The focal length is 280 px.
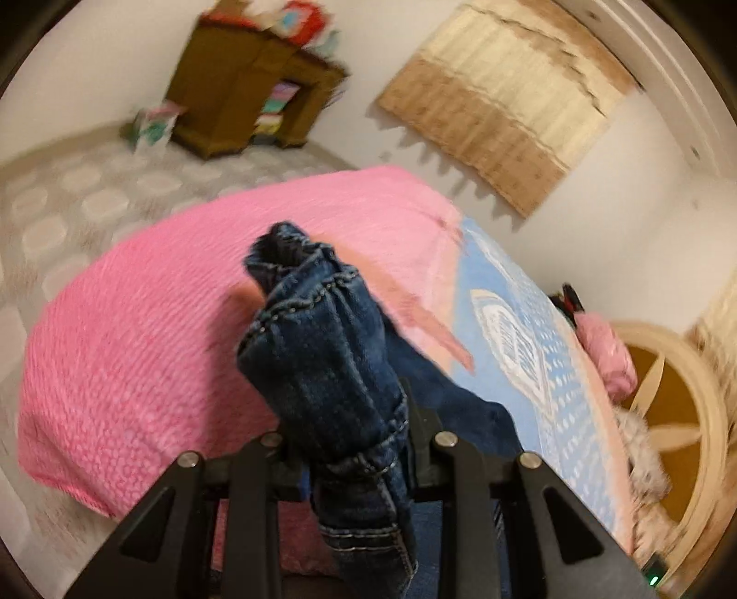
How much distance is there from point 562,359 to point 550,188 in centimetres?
173.1

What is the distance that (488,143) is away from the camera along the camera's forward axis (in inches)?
66.79

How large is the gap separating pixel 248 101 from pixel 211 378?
160.2 centimetres

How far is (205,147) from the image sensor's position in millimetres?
1146

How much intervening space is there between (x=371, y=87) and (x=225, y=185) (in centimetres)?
152.8

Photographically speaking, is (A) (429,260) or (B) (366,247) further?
(A) (429,260)

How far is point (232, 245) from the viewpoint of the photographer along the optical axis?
10.21 inches

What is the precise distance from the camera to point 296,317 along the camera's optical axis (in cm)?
7.0

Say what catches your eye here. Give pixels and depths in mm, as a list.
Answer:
- dark denim pants (323, 350): 72 mm

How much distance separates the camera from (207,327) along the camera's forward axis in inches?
7.49

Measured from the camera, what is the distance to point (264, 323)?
0.071m

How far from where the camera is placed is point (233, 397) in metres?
0.171

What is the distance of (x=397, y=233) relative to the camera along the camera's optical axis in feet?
1.544

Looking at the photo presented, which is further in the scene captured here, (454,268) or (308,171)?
(308,171)

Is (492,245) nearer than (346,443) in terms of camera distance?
No

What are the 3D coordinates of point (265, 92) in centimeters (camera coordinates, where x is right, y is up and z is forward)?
(-52.9, 123.2, 114.4)

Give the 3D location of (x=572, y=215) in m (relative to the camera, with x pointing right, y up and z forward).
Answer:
(1.812, 0.833, 1.782)

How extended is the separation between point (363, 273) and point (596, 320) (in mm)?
1840
